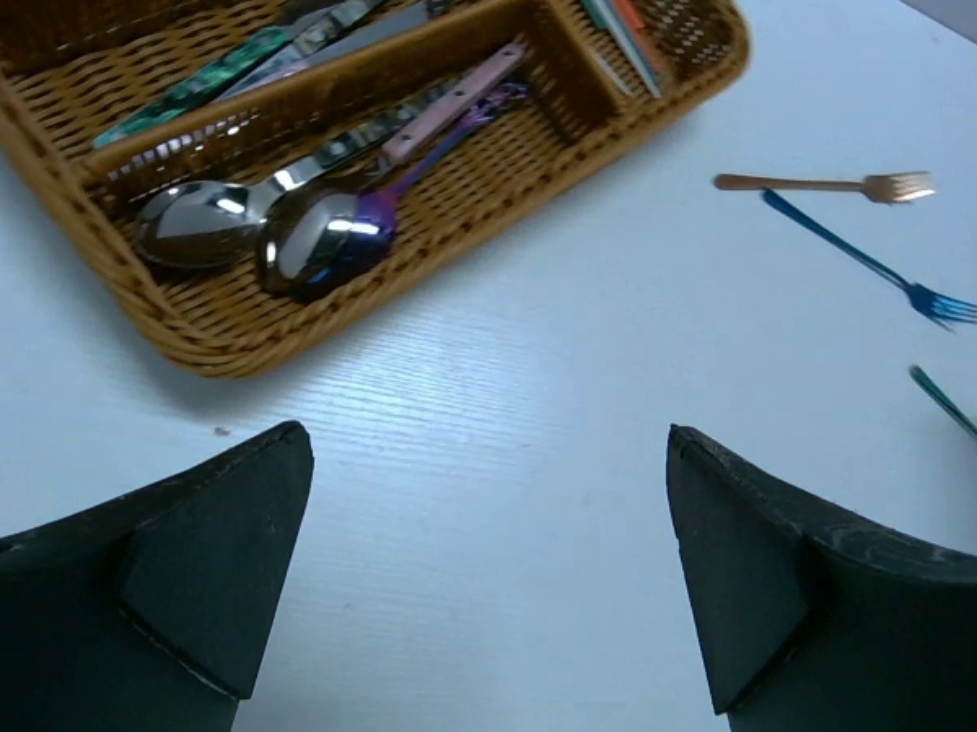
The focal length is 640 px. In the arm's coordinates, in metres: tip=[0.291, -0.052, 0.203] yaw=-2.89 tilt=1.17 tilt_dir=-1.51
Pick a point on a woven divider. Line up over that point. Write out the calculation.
Woven divider: at (82, 65)
Spot straight below the gripper: (344, 485)
Gap right in the image ≈ -0.142 m
Gap up in the image ≈ 0.195 m
Image right, in the arm's axes = (cos(yaw), sin(yaw)) = (cos(-2.89), sin(-2.89)) = (-0.969, -0.249)
Image up, in the arm's axes = (-sin(yaw), cos(yaw)) = (0.249, -0.969)
Move = gap right × image right + gap up × image up = -0.142 × (-0.969, -0.249) + 0.195 × (0.249, -0.969) = (0.186, -0.154) m
New position = tip + move = (0.291, -0.052) + (0.186, -0.154) = (0.477, -0.206) m
Distance to move = √(0.186² + (-0.154)²) = 0.241 m
Lined up before the move (within 0.02 m)? 0.241 ≥ 0.02, so no
